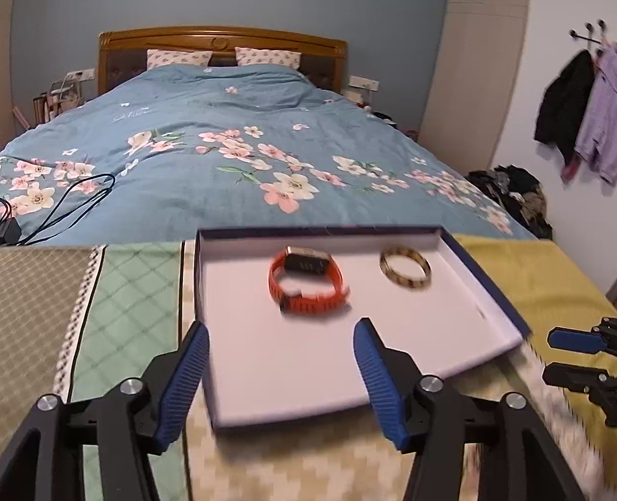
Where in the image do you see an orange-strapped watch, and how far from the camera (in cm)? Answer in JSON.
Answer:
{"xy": [310, 282], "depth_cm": 28.7}

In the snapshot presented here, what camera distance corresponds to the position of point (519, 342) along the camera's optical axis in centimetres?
22.4

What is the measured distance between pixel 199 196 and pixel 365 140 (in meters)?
0.822

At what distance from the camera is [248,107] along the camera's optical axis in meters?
1.182

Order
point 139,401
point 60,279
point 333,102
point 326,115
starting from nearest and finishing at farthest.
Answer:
point 139,401 < point 60,279 < point 326,115 < point 333,102

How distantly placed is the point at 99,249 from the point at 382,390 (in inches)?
11.59

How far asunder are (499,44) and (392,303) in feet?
7.497

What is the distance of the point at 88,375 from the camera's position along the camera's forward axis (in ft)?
0.527

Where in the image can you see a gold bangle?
(405, 267)

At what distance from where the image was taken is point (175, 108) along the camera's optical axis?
0.870m

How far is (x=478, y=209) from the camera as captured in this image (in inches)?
30.67

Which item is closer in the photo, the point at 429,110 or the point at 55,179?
the point at 55,179

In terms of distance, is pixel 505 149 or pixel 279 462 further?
pixel 505 149

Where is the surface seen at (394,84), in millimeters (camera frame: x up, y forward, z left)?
(1376, 2225, -749)

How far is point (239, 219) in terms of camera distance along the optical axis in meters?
0.472

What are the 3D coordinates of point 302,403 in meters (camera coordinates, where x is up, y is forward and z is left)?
(-0.103, 0.188, 0.002)

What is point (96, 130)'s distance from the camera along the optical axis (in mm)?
777

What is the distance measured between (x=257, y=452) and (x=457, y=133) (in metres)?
2.497

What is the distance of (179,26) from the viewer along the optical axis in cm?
156.8
